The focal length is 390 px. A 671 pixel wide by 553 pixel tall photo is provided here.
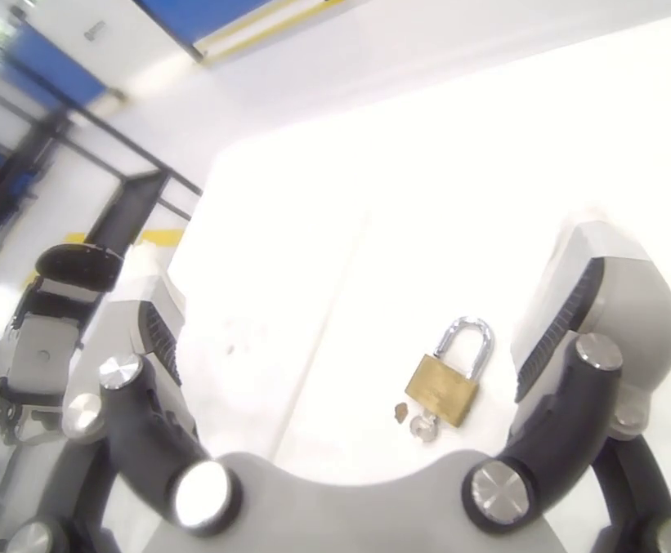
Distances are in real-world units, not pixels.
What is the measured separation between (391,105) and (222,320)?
328mm

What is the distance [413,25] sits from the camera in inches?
63.48

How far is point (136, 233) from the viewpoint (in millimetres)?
1399

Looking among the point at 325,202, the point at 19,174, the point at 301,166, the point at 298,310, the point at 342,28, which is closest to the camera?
the point at 298,310

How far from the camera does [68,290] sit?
0.987 ft

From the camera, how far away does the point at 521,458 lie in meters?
0.068

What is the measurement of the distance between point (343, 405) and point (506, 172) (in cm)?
24.3

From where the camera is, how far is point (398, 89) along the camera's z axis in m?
1.493

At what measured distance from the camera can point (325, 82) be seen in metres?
1.838

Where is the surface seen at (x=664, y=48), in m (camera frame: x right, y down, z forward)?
(0.278, -0.190, 0.279)

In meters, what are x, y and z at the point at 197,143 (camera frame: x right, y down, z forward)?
(-0.878, -0.838, 2.451)

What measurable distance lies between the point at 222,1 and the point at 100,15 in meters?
1.225

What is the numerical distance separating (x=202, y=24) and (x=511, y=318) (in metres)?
3.355

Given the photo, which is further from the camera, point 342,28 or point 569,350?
point 342,28

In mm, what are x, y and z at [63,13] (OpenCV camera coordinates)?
(-2269, -2157, 3033)

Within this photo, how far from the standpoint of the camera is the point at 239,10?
2.561 m

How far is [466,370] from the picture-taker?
28.5 cm

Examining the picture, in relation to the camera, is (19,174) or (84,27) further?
(84,27)

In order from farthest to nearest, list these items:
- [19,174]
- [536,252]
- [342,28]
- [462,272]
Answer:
[342,28], [19,174], [462,272], [536,252]

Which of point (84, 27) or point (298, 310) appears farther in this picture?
point (84, 27)

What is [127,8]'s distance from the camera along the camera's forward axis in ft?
9.382

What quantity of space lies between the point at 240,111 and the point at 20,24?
2682 millimetres

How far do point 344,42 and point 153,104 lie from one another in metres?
2.331
